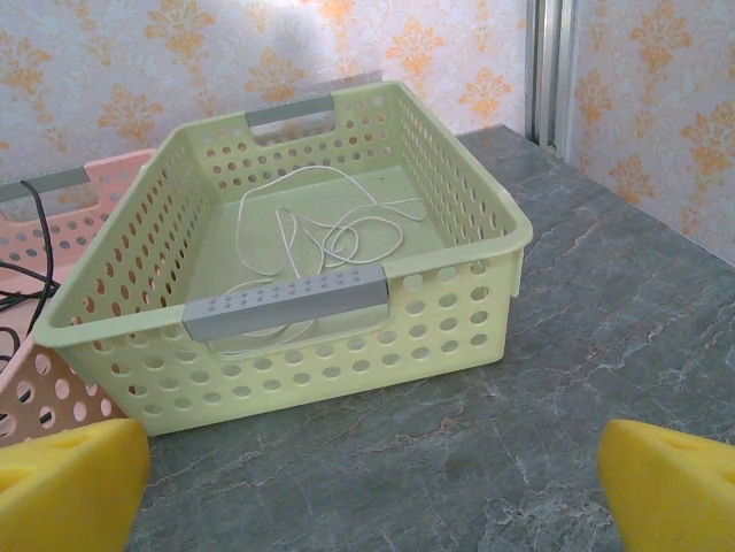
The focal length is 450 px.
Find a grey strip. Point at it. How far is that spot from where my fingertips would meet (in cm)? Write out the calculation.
Where the fingertips would meet: pixel (373, 441), depth ≈ 9.3 cm
Grey strip: pixel (288, 301), depth ≈ 17.2 cm
Ahead = object depth - fingertip depth = 17.2 - 9.3 = 7.9 cm
Right of the fingertips ≈ -3.2 cm
Down from the fingertips ≈ -2.4 cm
Straight-line distance = √(ahead² + right² + down²) = √(7.9² + (-3.2)² + (-2.4)²) = 8.9 cm
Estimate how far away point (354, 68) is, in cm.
44.8
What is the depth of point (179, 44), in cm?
40.4
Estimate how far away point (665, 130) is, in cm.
36.3
